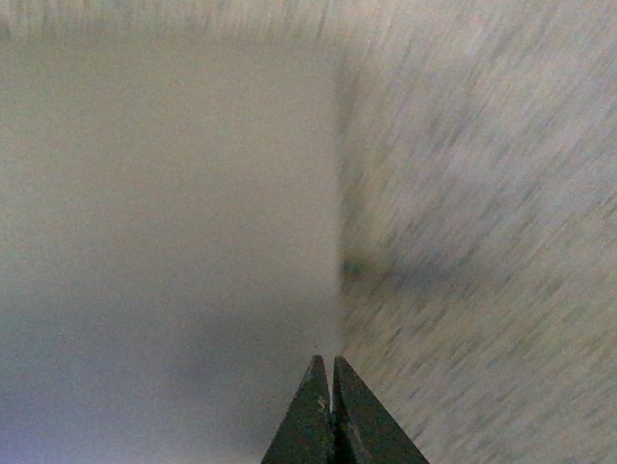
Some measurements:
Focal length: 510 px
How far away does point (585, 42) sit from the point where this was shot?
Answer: Seen from the camera, point (585, 42) lies at a depth of 7 in.
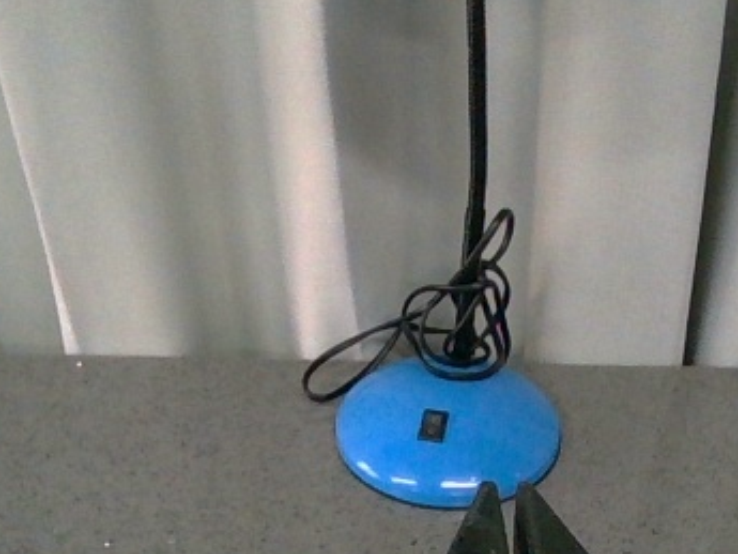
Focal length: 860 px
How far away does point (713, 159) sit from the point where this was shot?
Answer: Seen from the camera, point (713, 159) lies at a depth of 21 in.
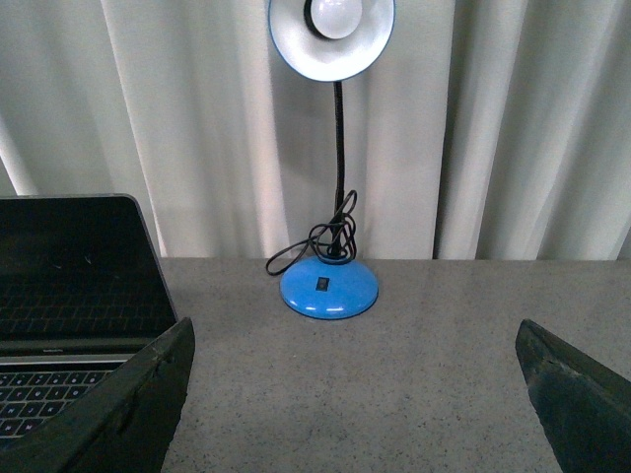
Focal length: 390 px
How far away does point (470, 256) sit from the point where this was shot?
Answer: Seen from the camera, point (470, 256) lies at a depth of 25 in.
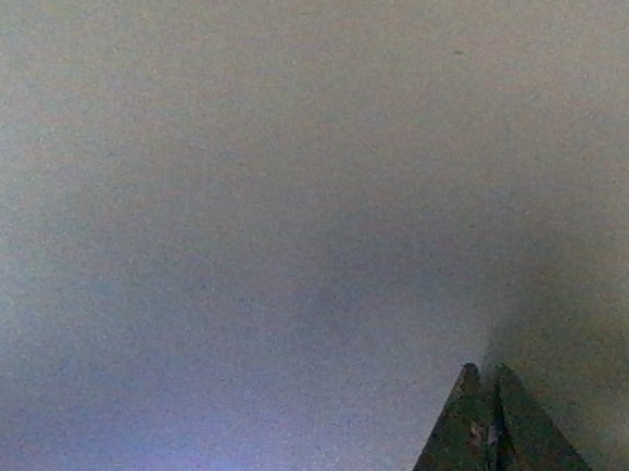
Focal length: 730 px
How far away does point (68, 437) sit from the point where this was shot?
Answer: Seen from the camera, point (68, 437) lies at a depth of 5 in.
